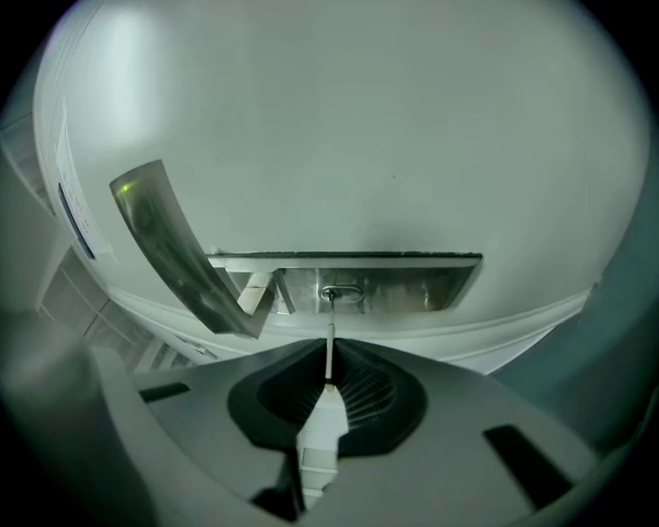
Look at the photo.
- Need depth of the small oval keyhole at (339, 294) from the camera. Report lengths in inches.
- It's roughly 5.3 inches from the lens.
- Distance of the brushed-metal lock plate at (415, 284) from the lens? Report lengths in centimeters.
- Maybe 12.1 centimeters.
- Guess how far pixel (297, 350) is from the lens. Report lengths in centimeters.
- 8.4 centimeters.
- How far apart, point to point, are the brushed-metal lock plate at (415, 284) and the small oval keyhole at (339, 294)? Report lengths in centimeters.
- roughly 6.4 centimeters
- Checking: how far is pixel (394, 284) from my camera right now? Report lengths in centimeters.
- Estimated at 12.2 centimeters.
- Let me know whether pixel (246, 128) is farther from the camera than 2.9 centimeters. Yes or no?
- yes
